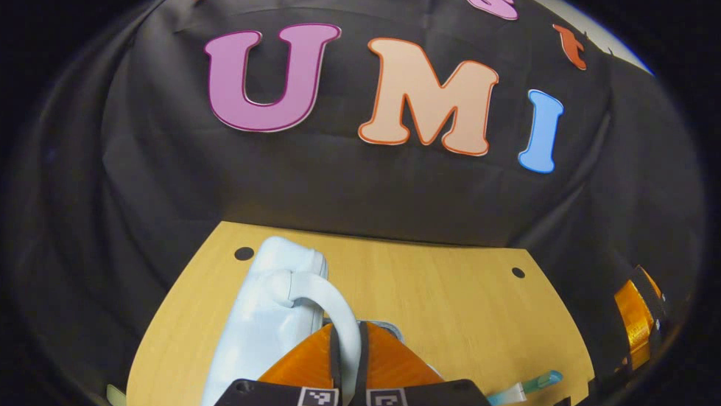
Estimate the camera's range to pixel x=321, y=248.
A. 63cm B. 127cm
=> A.
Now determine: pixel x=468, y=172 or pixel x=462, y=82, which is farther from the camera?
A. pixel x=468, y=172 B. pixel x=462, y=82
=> A.
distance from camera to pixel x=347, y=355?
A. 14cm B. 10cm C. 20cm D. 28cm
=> B.
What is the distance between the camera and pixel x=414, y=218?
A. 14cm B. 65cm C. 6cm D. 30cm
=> B.
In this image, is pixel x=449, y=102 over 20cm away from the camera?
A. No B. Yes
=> B.
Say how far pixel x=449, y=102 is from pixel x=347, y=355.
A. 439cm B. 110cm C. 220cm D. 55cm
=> D.
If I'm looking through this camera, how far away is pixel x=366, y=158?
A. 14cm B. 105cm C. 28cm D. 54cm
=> D.
